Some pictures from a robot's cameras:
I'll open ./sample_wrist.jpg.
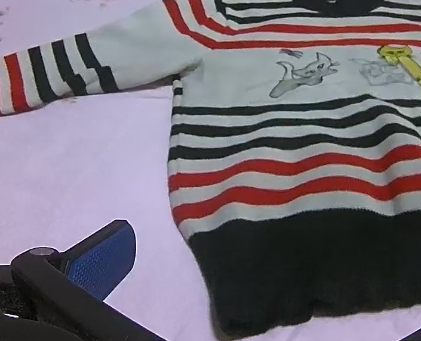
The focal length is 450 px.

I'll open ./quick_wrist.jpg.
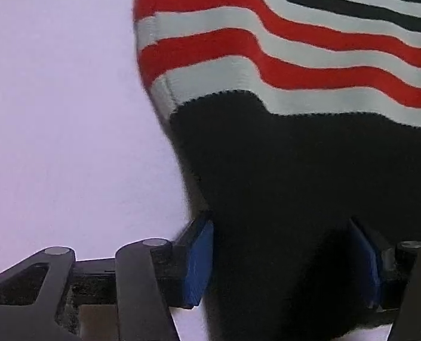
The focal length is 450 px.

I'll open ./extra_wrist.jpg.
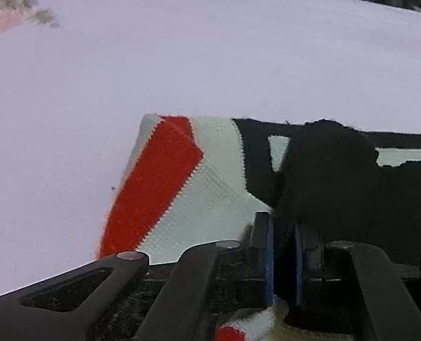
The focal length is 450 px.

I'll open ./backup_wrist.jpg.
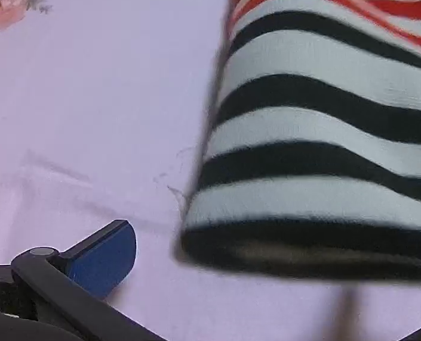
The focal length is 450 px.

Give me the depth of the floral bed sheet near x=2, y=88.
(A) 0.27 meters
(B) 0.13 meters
A
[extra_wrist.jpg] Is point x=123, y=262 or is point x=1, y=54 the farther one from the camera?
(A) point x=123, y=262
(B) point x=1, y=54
B
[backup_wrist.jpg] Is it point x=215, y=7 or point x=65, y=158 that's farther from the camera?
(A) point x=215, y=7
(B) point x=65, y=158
A
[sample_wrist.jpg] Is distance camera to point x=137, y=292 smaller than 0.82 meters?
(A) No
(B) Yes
B
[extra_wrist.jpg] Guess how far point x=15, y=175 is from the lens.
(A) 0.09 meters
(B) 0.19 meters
B
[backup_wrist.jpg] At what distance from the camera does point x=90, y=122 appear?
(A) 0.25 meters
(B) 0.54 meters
A
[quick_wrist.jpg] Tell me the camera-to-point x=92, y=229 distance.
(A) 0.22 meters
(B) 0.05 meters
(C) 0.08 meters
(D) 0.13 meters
D
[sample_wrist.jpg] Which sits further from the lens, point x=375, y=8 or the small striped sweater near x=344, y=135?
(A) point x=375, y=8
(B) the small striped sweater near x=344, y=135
A
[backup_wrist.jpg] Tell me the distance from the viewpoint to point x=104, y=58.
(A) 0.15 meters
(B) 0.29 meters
B
